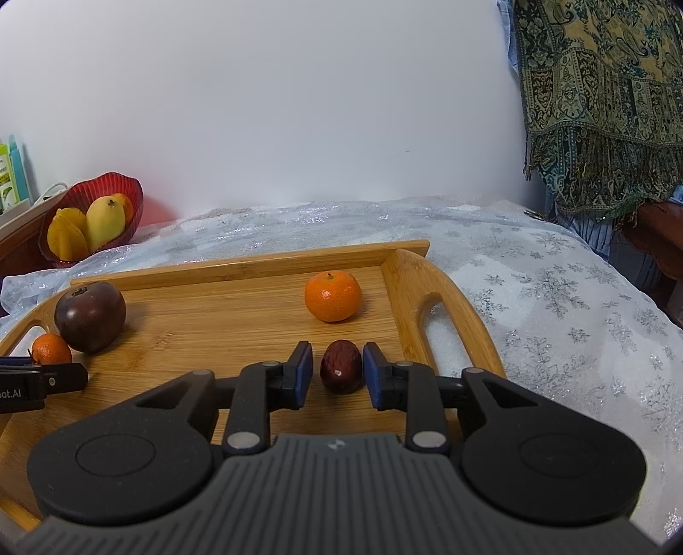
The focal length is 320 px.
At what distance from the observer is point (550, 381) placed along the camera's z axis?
0.497 feet

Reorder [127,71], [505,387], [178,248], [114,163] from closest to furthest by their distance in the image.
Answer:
[505,387] → [178,248] → [127,71] → [114,163]

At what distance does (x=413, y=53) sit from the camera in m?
0.43

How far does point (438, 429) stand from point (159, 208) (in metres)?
0.66

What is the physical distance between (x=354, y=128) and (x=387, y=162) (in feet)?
0.28

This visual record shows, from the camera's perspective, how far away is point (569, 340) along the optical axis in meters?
0.18

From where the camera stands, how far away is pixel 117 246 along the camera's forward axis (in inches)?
15.97

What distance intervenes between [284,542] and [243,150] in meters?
0.57

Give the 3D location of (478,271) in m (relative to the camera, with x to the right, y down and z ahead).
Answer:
(0.125, -0.001, 0.265)

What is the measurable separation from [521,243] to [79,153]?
830 mm

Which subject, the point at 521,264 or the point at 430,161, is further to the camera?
the point at 430,161

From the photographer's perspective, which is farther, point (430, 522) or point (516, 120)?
point (516, 120)

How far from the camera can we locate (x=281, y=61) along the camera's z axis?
442 millimetres

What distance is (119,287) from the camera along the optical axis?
268mm

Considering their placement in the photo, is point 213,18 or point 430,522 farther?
point 213,18

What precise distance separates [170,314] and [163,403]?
18.1 centimetres

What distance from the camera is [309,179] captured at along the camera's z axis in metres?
0.55

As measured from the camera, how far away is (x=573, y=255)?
0.29m

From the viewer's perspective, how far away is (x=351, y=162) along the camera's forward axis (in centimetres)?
53.7

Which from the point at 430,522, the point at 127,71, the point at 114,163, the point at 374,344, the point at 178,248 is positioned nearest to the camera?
the point at 430,522

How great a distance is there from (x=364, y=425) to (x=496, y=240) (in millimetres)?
270

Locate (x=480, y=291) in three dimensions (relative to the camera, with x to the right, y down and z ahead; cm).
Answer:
(11.3, 1.5, 23.5)

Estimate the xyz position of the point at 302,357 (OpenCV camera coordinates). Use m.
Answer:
(-0.014, 0.032, 0.119)
